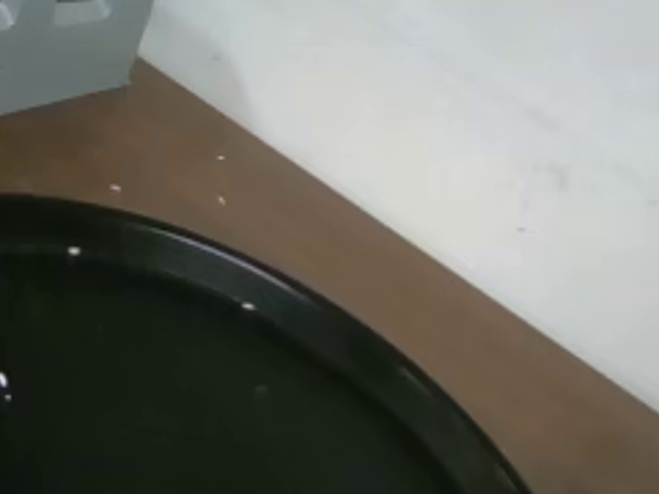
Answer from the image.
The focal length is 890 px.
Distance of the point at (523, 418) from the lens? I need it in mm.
533 mm, roughly.
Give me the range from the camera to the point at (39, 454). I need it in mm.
I'd estimate 326 mm.
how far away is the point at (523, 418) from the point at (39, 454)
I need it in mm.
Somewhere around 302 mm.
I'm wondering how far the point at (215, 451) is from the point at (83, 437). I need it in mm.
About 57 mm.
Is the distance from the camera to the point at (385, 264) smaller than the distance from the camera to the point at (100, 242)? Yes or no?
No.
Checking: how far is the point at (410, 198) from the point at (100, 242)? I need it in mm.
About 284 mm.
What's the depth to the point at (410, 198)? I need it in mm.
Its depth is about 667 mm.
